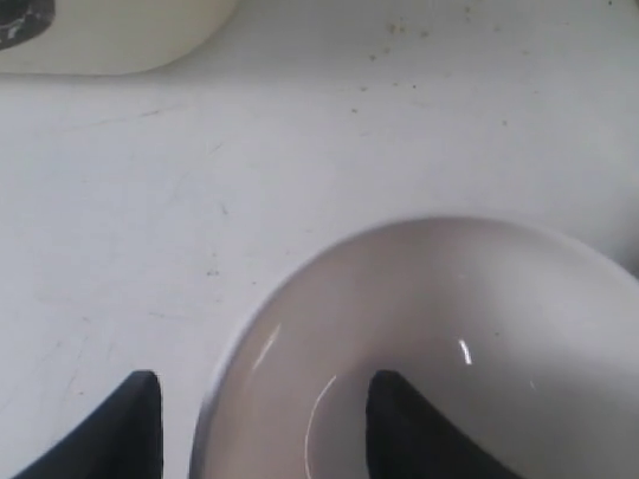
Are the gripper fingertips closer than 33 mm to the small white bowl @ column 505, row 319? no
